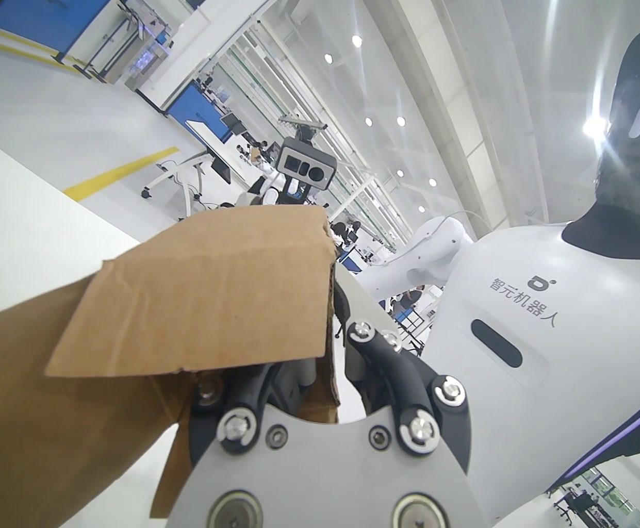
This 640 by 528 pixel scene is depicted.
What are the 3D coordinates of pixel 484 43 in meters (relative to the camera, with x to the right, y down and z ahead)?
(2.165, -2.937, 2.936)

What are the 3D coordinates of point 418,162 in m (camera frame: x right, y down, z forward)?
(2.259, -2.330, 5.547)

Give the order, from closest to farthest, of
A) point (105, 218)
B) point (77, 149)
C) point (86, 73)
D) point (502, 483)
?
point (502, 483)
point (105, 218)
point (77, 149)
point (86, 73)

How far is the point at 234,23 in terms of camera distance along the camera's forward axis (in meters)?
3.959

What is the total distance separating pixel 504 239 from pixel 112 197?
7.594 ft

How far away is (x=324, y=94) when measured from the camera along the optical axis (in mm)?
5364

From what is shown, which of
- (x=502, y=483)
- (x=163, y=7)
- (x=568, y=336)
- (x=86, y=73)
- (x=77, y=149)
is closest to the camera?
(x=568, y=336)

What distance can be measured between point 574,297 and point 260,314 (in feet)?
0.991

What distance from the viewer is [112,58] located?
11.344ft

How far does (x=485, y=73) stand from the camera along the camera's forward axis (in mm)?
3272

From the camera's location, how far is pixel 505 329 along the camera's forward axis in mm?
257

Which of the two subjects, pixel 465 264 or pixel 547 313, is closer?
pixel 547 313

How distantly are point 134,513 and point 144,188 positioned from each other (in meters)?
2.583

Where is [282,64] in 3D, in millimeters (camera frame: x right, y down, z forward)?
(-803, -4228, 5088)

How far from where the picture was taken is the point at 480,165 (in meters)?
4.409

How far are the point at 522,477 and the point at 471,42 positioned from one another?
4.715 m

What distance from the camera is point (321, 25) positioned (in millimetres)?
4403

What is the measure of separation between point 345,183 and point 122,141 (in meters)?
4.482

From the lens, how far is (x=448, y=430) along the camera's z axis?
0.204 feet

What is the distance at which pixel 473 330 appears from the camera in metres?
0.296

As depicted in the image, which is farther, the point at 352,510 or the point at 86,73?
the point at 86,73

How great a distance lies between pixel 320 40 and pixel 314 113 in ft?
4.379

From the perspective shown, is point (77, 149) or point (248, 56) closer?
point (77, 149)
